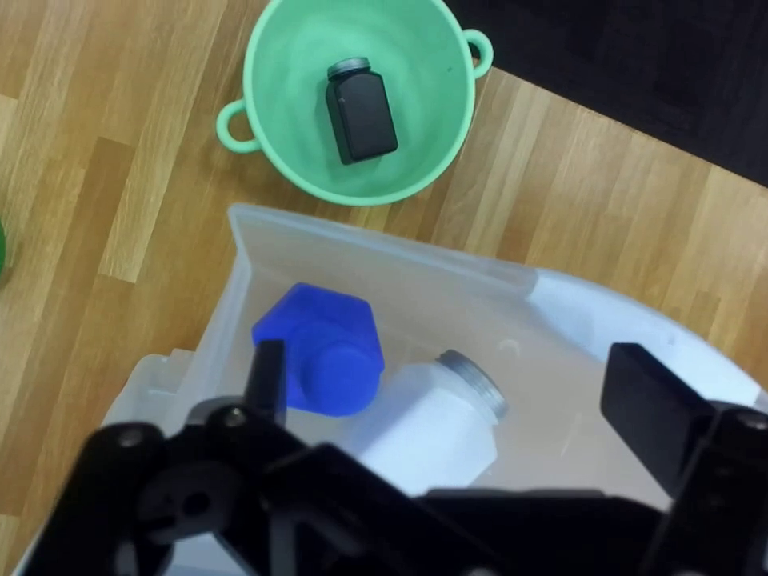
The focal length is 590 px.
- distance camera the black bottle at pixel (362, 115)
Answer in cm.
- 40.5 cm
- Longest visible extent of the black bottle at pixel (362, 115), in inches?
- 2.7 in
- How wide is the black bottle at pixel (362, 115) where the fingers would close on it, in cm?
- 4.1 cm
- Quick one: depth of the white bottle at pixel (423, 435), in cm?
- 19.2 cm
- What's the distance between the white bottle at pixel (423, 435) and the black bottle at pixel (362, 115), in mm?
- 272 mm
